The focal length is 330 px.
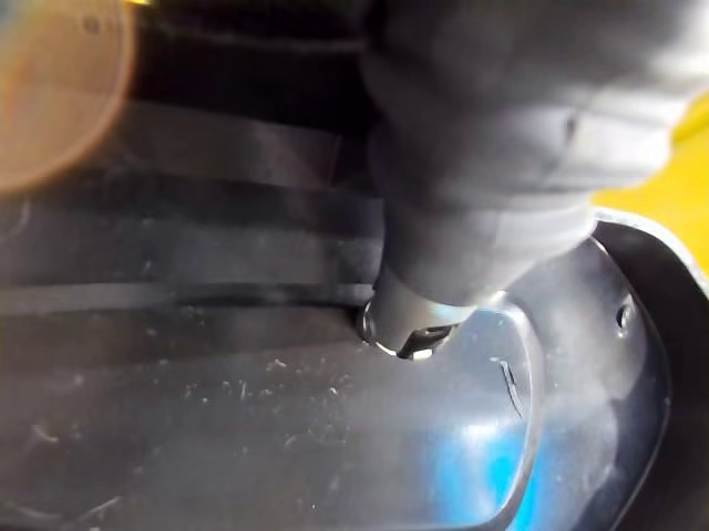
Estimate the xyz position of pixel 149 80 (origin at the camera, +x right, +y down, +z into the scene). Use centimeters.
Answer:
(-8.2, -7.4, 12.8)

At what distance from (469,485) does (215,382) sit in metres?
0.102

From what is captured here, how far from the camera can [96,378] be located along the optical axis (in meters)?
0.099

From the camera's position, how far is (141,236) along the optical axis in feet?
0.354

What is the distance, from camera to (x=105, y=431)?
98 mm

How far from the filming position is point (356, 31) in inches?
4.74

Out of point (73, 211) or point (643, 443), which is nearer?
point (73, 211)

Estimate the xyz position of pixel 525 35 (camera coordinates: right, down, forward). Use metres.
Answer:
(0.024, -0.036, 0.051)

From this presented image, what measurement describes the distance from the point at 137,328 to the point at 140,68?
0.095m

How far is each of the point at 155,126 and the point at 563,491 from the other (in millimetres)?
238

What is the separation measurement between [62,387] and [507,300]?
17.0 centimetres

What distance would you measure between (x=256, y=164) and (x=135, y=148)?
3.7 centimetres

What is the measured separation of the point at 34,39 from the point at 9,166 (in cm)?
3.8

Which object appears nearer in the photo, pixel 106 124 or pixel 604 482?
pixel 106 124

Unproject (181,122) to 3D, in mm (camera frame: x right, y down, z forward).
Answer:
(-66, -55, 121)

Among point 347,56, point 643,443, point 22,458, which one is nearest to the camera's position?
point 22,458

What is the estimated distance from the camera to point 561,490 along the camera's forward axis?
0.166 metres

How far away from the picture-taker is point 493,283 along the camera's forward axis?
0.089 metres

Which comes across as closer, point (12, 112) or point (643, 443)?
point (12, 112)

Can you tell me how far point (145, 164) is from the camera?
0.109 metres

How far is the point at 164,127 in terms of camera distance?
0.117m

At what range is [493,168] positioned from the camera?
0.213ft

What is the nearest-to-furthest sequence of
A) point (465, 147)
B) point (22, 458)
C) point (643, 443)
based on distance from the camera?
point (465, 147), point (22, 458), point (643, 443)
